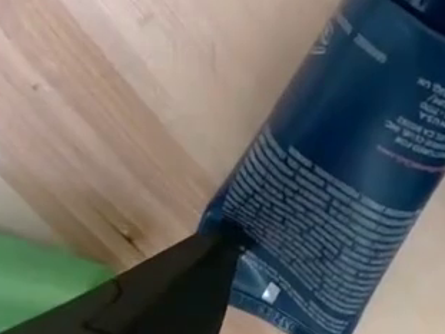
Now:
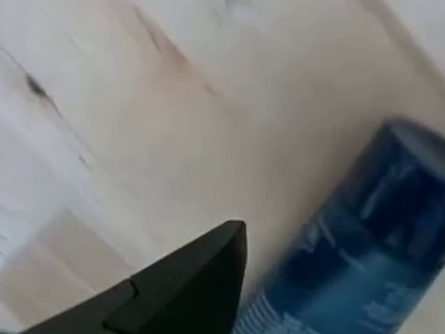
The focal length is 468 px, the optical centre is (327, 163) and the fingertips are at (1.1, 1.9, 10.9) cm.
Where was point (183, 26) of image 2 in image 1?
out of view
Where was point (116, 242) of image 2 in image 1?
[82, 9]
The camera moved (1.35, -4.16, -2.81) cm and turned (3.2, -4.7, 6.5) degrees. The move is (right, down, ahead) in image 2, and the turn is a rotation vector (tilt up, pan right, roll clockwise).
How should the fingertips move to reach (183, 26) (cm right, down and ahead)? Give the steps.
Same point in image 1: out of view, so can't triangulate
Depth ≈ 10.9 cm
Right of the camera = (x - centre x) · depth / focal length = (183 - 327) · 10.9 / 468 = -3.4 cm
Down from the camera = (y - centre y) · depth / focal length = (26 - 163) · 10.9 / 468 = -3.2 cm
From the fingertips = (right, down, depth) - fingertips = (-3.4, -3.2, 10.9) - (1.1, 1.9, 10.9) = (-4.5, -5.1, 0.0) cm
Would closing now pinch that exact spot? no
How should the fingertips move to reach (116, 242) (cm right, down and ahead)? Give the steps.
Same point in image 1: (82, 9)
Lens distortion: small
Without the rotation = (82, 9) rotated by (-3.2, 4.7, -6.5) degrees = (119, 68)
Parallax in y = 68 - 242 = -174 px
Pixels from centre = 68 - 163 = -95 px
Depth = (focal length · move down - pixels from centre · move ahead) / parallax = (468 · (-4.16) - (-95) · (-2.81)) / (-174) = (-1946.88 - 266.95) / (-174) = -2213.83 / (-174) = 12.7 cm
Right of the camera = (x - centre x) · depth / focal length = (116 - 327) · 12.7 / 468 = -5.7 cm
Down from the camera = (y - centre y) · depth / focal length = (242 - 163) · 12.7 / 468 = 2.1 cm
From the fingertips = (right, down, depth) - fingertips = (-5.7, 2.1, 12.7) - (1.1, 1.9, 10.9) = (-6.8, 0.2, 1.8) cm
Would closing now pinch that exact spot? no
